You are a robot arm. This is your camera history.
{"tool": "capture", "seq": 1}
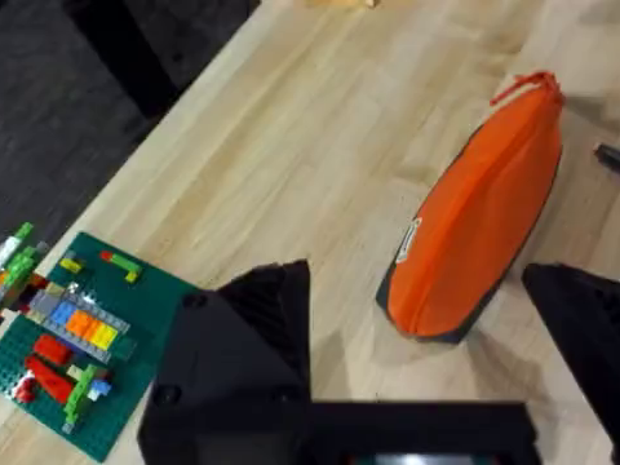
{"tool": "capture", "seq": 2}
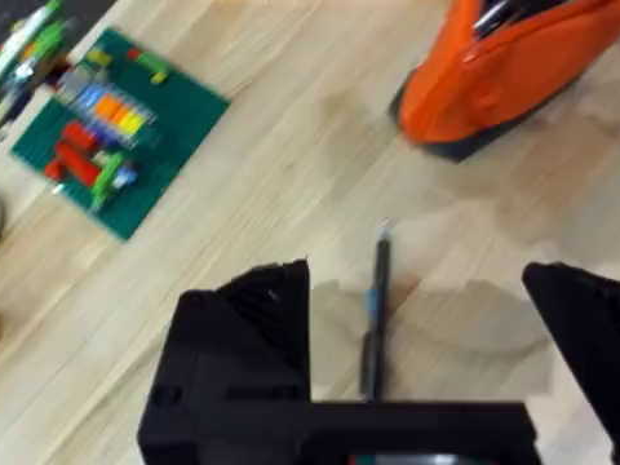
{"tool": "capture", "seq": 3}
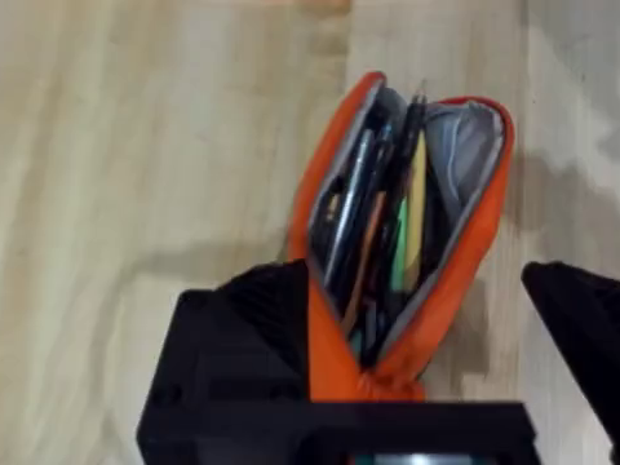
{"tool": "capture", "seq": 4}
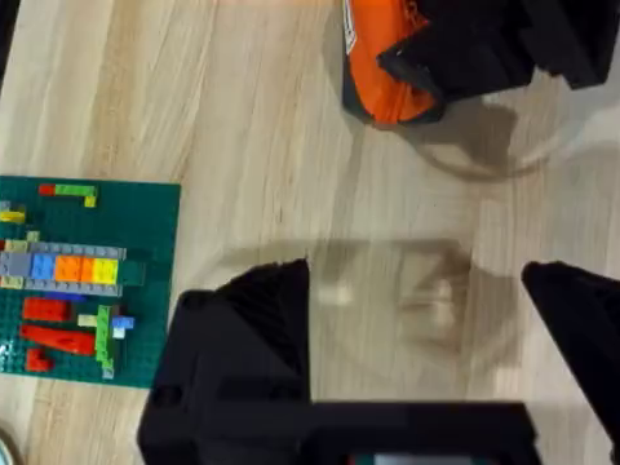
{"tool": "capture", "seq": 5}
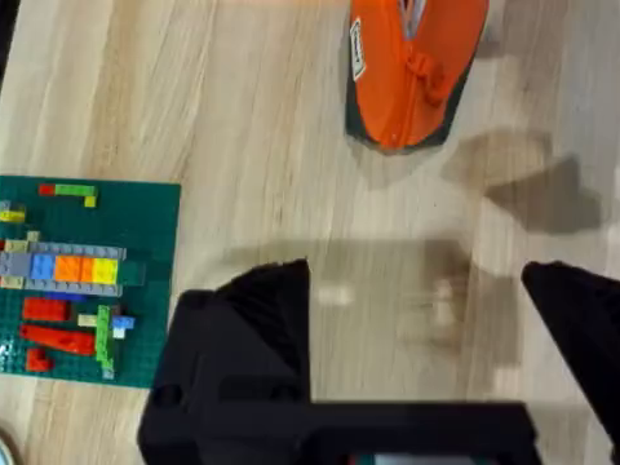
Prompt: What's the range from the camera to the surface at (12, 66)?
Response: I'd estimate 40.8 cm.

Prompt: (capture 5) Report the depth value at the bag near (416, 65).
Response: 26.9 cm from the camera.

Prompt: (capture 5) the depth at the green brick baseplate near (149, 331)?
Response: 36.6 cm.

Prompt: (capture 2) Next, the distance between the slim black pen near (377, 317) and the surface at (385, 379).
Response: Roughly 4.7 cm.

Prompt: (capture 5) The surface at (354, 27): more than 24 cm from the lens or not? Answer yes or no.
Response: Yes.

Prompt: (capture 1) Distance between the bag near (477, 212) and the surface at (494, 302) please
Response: About 9.2 cm, straight-line.

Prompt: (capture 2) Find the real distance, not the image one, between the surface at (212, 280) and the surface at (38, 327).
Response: Approximately 16.5 cm.

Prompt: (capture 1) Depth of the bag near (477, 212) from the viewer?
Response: 33.2 cm from the camera.

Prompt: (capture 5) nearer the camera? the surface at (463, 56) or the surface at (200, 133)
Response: The nearer one is the surface at (463, 56).

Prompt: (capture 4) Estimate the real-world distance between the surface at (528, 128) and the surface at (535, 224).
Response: I'd say 7.2 cm.

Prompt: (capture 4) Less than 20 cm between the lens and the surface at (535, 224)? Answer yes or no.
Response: No.

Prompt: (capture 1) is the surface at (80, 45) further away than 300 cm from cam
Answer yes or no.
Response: No.

